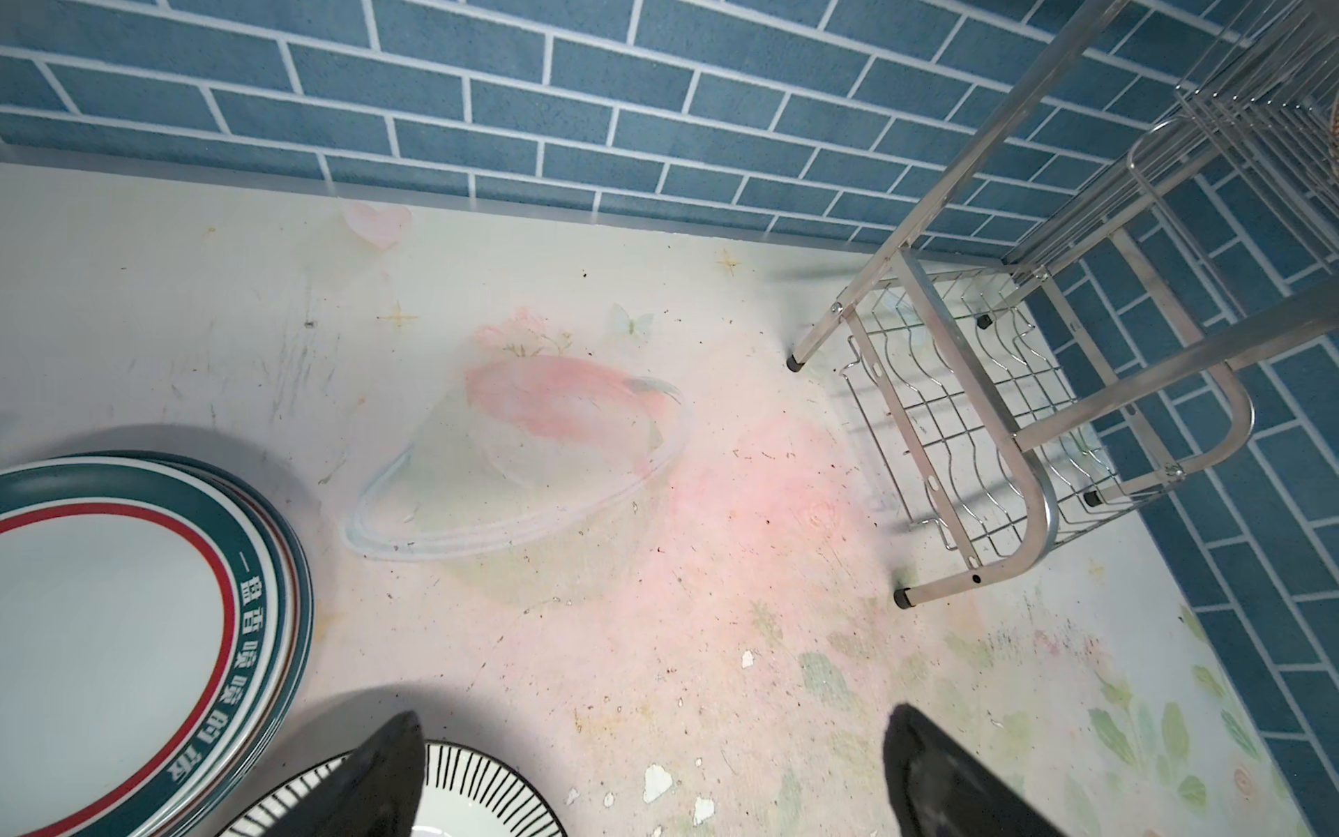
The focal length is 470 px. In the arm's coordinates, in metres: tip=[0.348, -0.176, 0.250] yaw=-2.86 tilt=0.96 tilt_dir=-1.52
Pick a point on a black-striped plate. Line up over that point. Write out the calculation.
Black-striped plate: at (481, 800)
Spot straight below the gripper: (541, 701)
Error right in the image ~ -0.029 m
Error up in the image ~ -0.045 m
Image right, in the arm's axes = (cos(yaw), sin(yaw)) = (cos(-2.86), sin(-2.86)) = (-0.961, -0.278)
Image up, in the arm's axes = (-sin(yaw), cos(yaw)) = (0.278, -0.961)
Move = error right * image right + error up * image up = -0.029 * (-0.961, -0.278) + (-0.045) * (0.278, -0.961) = (0.015, 0.051) m
New position = tip + move = (0.348, -0.176) + (0.015, 0.051) = (0.363, -0.125) m
Length of the move = sqrt(0.015**2 + 0.051**2) = 0.053 m
Lined up before moving (within 0.02 m)? 0.053 >= 0.02, so no
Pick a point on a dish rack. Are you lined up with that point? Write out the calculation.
Dish rack: at (1025, 483)
Spot straight below the gripper: (541, 701)
Error right in the image ~ 0.270 m
Error up in the image ~ 0.113 m
Image right, in the arm's axes = (cos(yaw), sin(yaw)) = (cos(-2.86), sin(-2.86)) = (-0.961, -0.278)
Image up, in the arm's axes = (-sin(yaw), cos(yaw)) = (0.278, -0.961)
Move = error right * image right + error up * image up = 0.270 * (-0.961, -0.278) + 0.113 * (0.278, -0.961) = (-0.228, -0.184) m
New position = tip + move = (0.348, -0.176) + (-0.228, -0.184) = (0.120, -0.360) m
Length of the move = sqrt((-0.228)**2 + (-0.184)**2) = 0.293 m
Lined up (within 0.02 m)? 0.293 >= 0.02, so no
